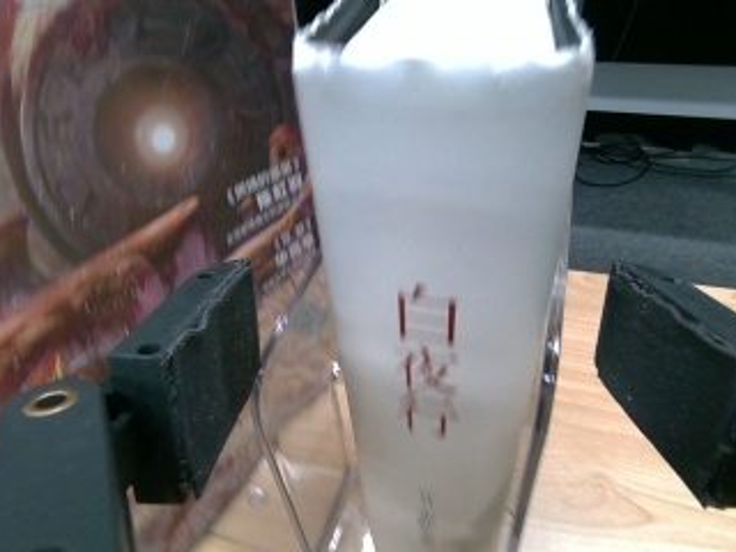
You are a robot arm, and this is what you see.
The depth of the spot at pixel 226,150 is 8.0 inches.
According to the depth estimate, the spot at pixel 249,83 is 7.8 inches from the camera.
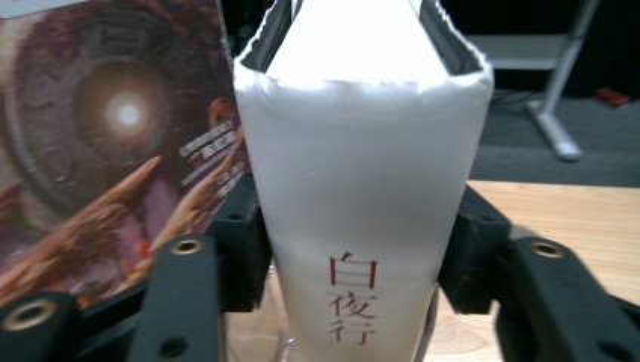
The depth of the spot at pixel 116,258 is 6.4 inches.
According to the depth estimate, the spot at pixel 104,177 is 6.0 inches from the camera.
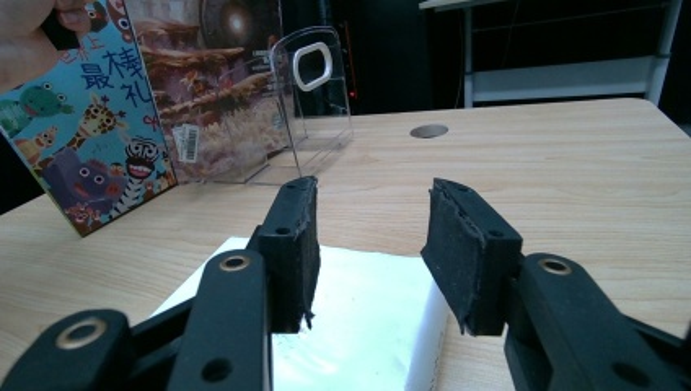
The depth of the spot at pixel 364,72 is 80.7 inches.
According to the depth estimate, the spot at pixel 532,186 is 12.2 inches from the camera.
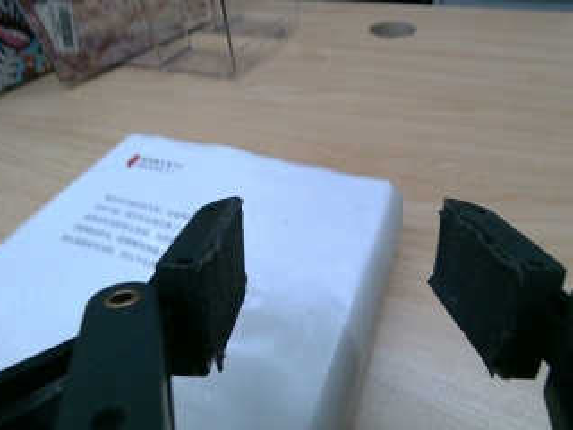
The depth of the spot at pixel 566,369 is 2.5 inches.
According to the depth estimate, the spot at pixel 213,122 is 11.8 inches from the camera.
